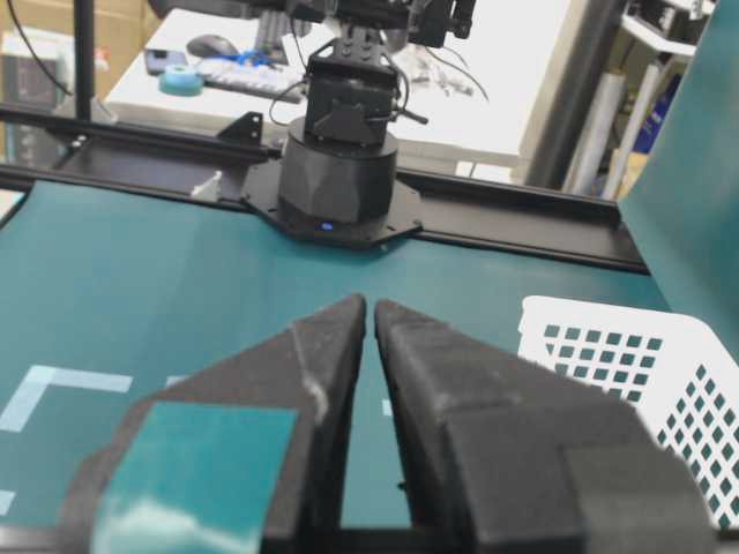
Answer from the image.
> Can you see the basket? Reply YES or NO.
YES.
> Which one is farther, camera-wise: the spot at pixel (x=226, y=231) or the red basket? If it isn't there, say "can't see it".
can't see it
